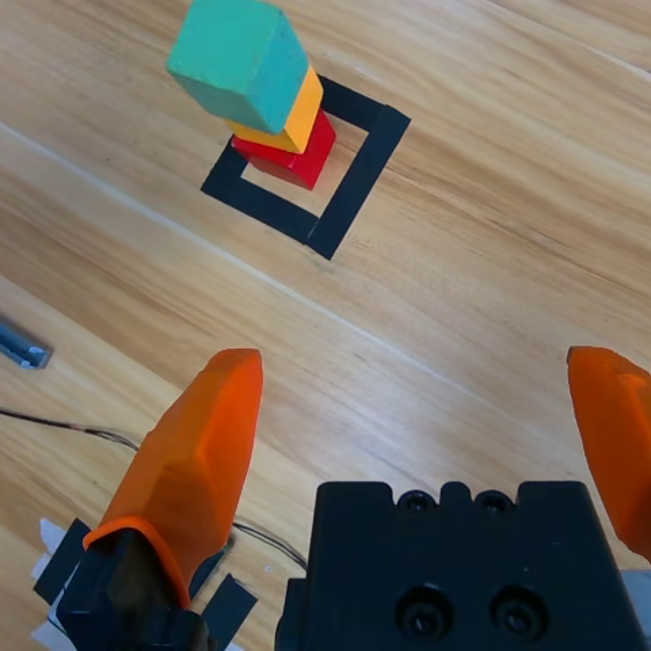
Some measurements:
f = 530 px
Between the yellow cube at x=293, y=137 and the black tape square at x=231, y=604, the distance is 279 mm.
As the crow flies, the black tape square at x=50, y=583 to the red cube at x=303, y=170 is 313 mm.
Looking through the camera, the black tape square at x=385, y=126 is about 333 mm away.
